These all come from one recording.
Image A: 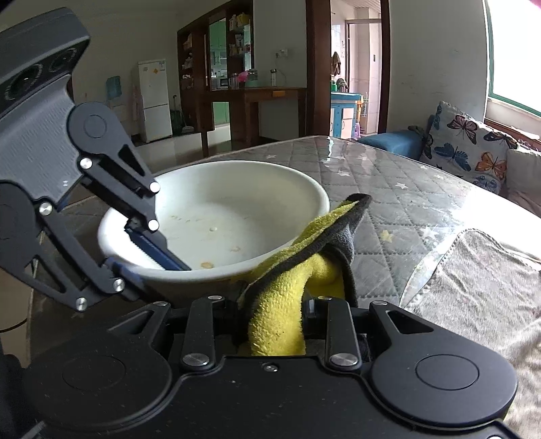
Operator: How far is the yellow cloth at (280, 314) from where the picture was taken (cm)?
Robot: That's 9.7 cm.
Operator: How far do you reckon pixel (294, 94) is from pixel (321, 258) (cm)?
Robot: Around 243.0 cm, point to point.
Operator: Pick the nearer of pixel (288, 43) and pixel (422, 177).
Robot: The closer one is pixel (422, 177).
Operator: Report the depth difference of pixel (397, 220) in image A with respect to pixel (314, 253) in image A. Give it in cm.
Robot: That's about 16.9 cm.
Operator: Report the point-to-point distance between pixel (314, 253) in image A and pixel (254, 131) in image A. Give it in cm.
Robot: About 286.0 cm.
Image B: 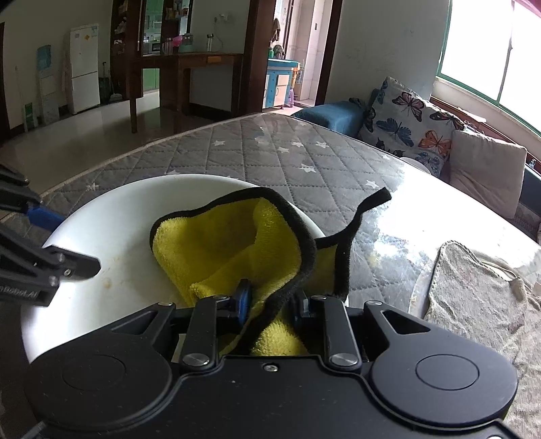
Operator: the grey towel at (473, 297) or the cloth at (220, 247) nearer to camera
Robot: The cloth is the nearer one.
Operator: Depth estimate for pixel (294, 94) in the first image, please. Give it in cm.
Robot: That's 219.0 cm.
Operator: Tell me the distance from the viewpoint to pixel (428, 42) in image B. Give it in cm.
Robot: 112.7 cm, roughly.
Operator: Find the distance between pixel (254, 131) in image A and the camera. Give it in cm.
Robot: It's roughly 275.9 cm from the lens.
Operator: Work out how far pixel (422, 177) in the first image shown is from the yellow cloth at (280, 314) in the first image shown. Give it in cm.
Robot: approx 44.3 cm
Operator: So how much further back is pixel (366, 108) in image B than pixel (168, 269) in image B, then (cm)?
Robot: Looks like 131.9 cm.
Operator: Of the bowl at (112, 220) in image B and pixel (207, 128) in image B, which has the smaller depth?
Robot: Pretty sure it's the bowl at (112, 220) in image B.
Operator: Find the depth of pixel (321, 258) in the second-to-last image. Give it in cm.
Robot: Roughly 12.4 cm.
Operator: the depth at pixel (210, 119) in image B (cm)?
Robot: Estimated at 248.5 cm.
